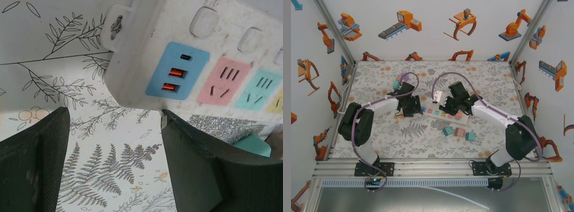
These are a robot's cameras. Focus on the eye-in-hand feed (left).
Does the end effector need a leftward or rightward shift to align with the white power strip at (161, 8)? right
would 0.03 m of forward travel leave the gripper short of the white power strip at (161, 8) No.
